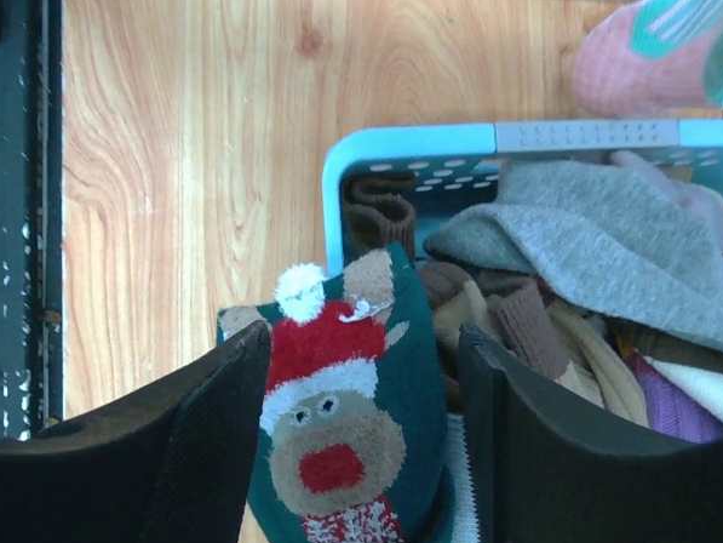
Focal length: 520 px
From the lens, the spot at pixel <113, 75> is about 25.2 cm away.
The picture puts the spot at pixel <265, 234> at a depth of 26.2 cm.
The 3D distance between the spot at pixel <665, 309> and the spot at pixel <265, 234> comes to 17.9 cm.
From where the picture was taken, the spot at pixel <330, 525> is about 15.0 cm away.
The estimated depth of the spot at pixel <3, 336> from the camera is 24.6 cm.
The depth of the spot at pixel <205, 363> is 11.2 cm.
Of the spot at pixel <184, 251> and the spot at pixel <665, 309>, the one in front from the camera's view is the spot at pixel <665, 309>.
